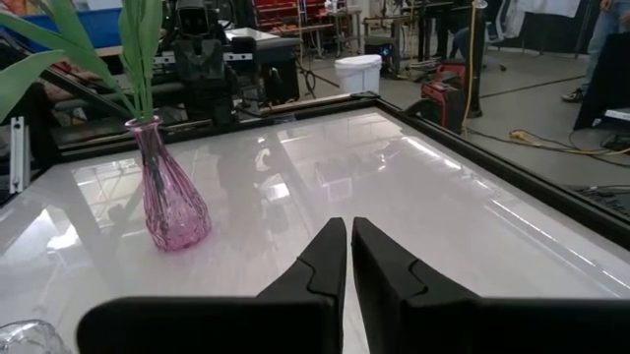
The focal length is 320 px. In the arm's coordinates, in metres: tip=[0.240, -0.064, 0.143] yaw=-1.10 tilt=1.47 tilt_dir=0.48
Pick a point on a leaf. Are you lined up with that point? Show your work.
Leaf: pixel (21, 74)
Going straight down, the gripper lands: below the picture
Gap right in the picture ~ -0.226 m
Gap up in the picture ~ 0.153 m
Picture right, in the arm's axes = (cos(yaw), sin(yaw)) = (cos(-1.10), sin(-1.10)) = (0.454, -0.891)
Picture up, in the arm's axes = (-sin(yaw), cos(yaw)) = (0.891, 0.454)
Move = gap right * picture right + gap up * picture up = -0.226 * (0.454, -0.891) + 0.153 * (0.891, 0.454) = (0.034, 0.271) m
Target = tip + move = (0.240, -0.064) + (0.034, 0.271) = (0.274, 0.207) m
Length of the move = sqrt(0.034**2 + 0.271**2) = 0.273 m
Lined up (within 0.02 m)? 0.273 >= 0.02, so no
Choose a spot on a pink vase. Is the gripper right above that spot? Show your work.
Pink vase: pixel (175, 209)
Going straight down, the gripper lands: below the picture
Gap right in the picture ~ -0.185 m
Gap up in the picture ~ 0.218 m
Picture right, in the arm's axes = (cos(yaw), sin(yaw)) = (cos(-1.10), sin(-1.10)) = (0.454, -0.891)
Picture up, in the arm's axes = (-sin(yaw), cos(yaw)) = (0.891, 0.454)
Move = gap right * picture right + gap up * picture up = -0.185 * (0.454, -0.891) + 0.218 * (0.891, 0.454) = (0.110, 0.264) m
Target = tip + move = (0.240, -0.064) + (0.110, 0.264) = (0.350, 0.200) m
Length of the move = sqrt(0.110**2 + 0.264**2) = 0.286 m
Lined up (within 0.02 m)? 0.286 >= 0.02, so no
